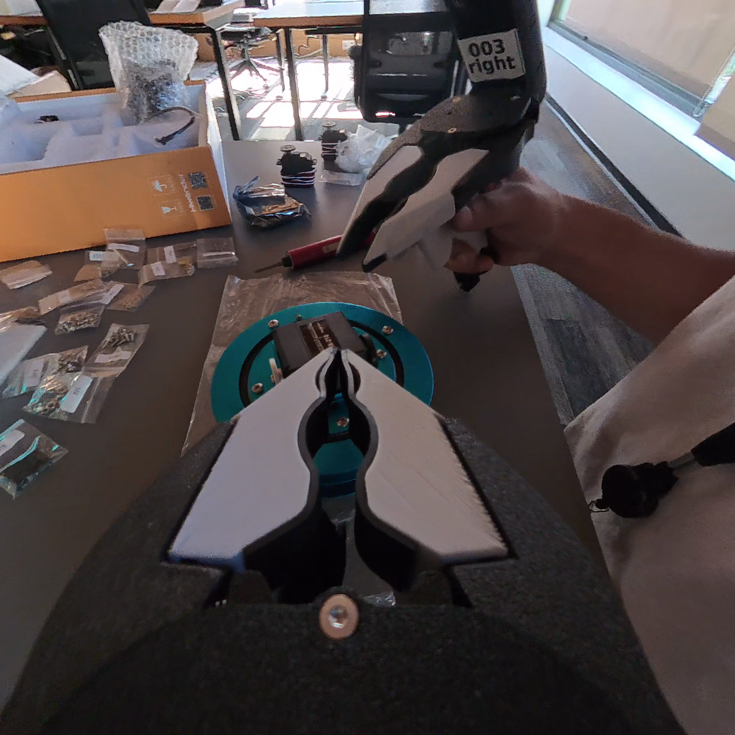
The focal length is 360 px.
Are the camera and the surface at (668, 425) separated by more than 50 cm?
nope
which is deeper the surface at (135, 75) or the surface at (658, 84)
the surface at (658, 84)
How far are the surface at (46, 97) and the surface at (658, 84) from each other?
310.7 cm
If you measured straight from the surface at (455, 51) to the surface at (208, 460) with a ruler, what would you get?
238.7 cm
Distance from camera: which is greater, the surface at (62, 413) or the surface at (208, 460)?
the surface at (62, 413)
Can you tell me whether the surface at (46, 97) or the surface at (455, 51) is closer to the camera?
the surface at (46, 97)
how far the surface at (668, 425) from the surface at (135, 75)
72.2 cm
